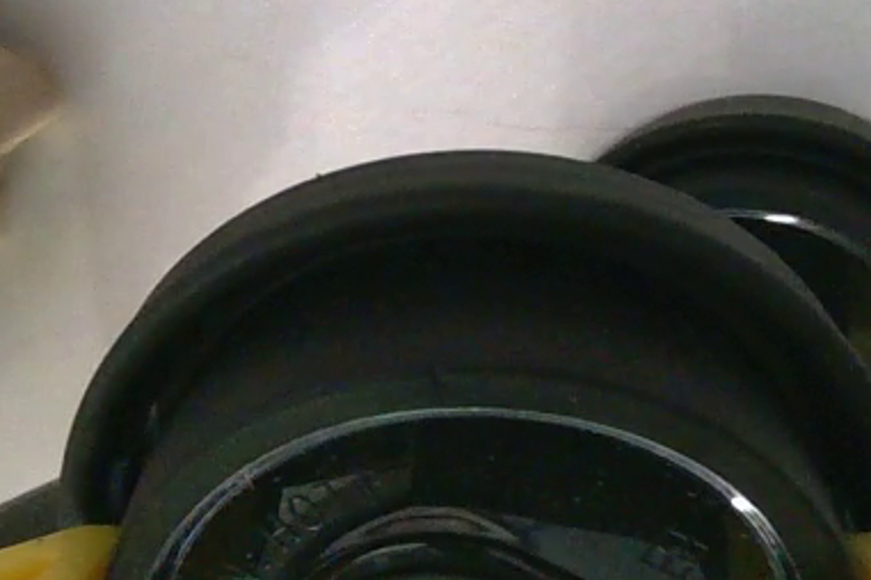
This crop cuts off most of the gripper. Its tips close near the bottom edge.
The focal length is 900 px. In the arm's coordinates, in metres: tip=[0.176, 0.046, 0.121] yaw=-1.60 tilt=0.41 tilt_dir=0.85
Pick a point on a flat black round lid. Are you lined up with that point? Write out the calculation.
Flat black round lid: at (476, 549)
Spot straight below the gripper: (483, 574)
Error right in the picture ≈ 0.004 m
Error up in the picture ≈ 0.010 m
Picture right, in the arm's axes = (cos(yaw), sin(yaw)) = (cos(-1.60), sin(-1.60)) = (-0.029, -1.000)
Picture up, in the arm's axes = (-sin(yaw), cos(yaw)) = (1.000, -0.029)
Move = error right * picture right + error up * picture up = 0.004 * (-0.029, -1.000) + 0.010 * (1.000, -0.029) = (0.010, -0.004) m
New position = tip + move = (0.176, 0.046) + (0.010, -0.004) = (0.186, 0.042) m
Distance to move = sqrt(0.010^2 + (-0.004)^2) = 0.011 m
Lined up (within 0.02 m)? 0.011 < 0.02, so yes
